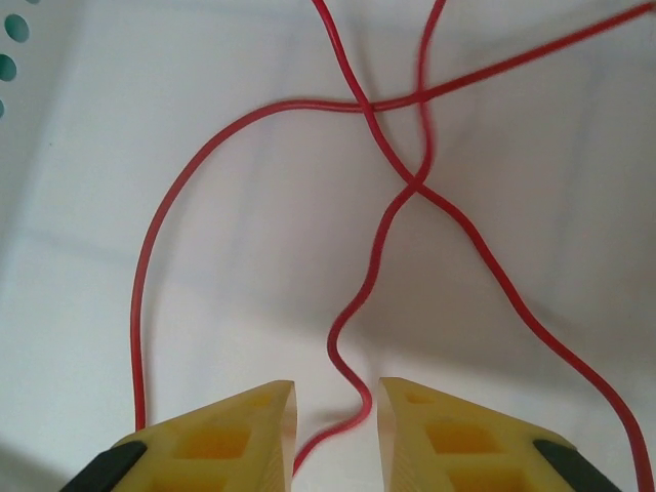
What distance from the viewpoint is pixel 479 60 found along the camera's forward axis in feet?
0.42

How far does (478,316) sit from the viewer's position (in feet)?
0.40

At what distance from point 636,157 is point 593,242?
0.03m

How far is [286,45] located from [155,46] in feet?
0.17

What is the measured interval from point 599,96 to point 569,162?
22 millimetres

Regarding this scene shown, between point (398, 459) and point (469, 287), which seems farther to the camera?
point (469, 287)

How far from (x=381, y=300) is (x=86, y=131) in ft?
0.42

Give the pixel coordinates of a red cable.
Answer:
[415,185]

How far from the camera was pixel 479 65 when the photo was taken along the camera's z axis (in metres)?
0.13

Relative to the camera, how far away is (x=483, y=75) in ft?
0.42

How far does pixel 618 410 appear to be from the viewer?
0.11 metres

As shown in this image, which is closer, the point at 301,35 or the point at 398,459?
the point at 398,459

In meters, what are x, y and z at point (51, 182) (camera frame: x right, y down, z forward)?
(-0.106, -0.026, 0.154)

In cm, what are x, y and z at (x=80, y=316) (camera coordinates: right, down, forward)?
(-9.0, 2.4, 14.6)

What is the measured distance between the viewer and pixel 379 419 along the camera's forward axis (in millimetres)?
89

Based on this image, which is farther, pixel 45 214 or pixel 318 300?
pixel 45 214

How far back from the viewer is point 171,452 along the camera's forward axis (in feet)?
0.20

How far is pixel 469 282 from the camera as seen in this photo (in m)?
0.12
